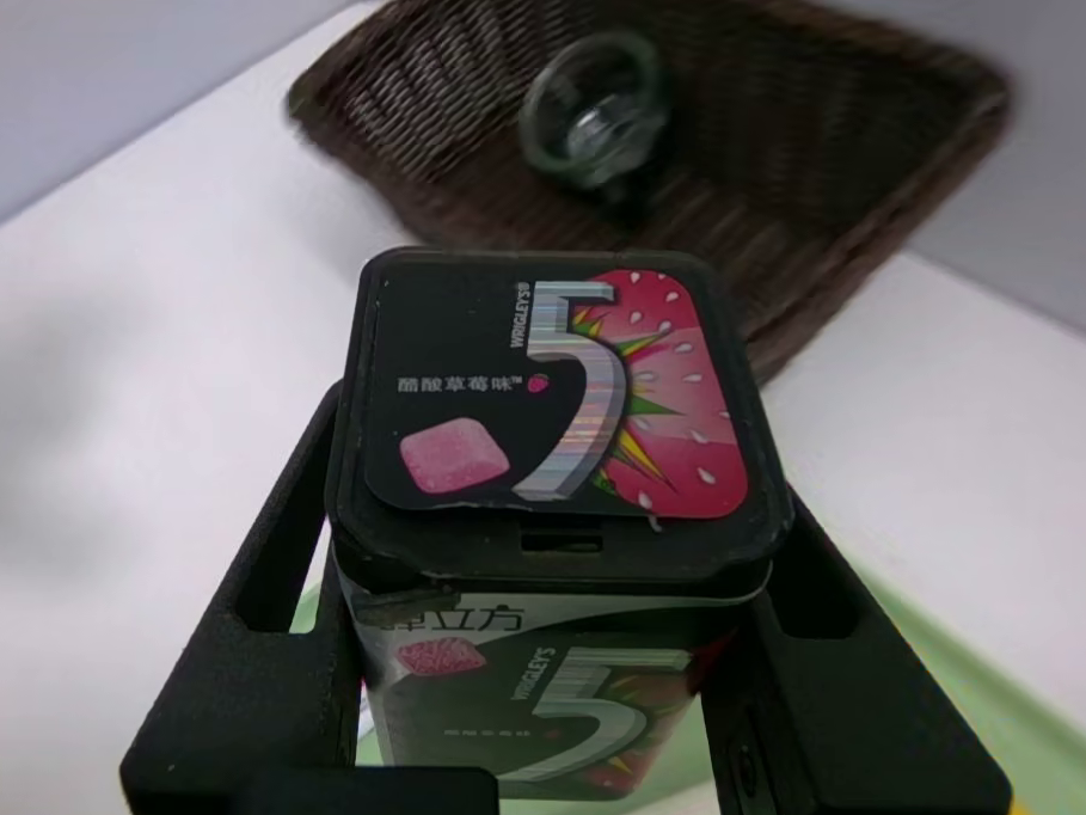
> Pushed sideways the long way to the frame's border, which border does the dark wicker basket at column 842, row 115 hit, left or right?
left
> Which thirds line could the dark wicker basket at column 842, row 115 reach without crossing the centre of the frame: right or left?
right
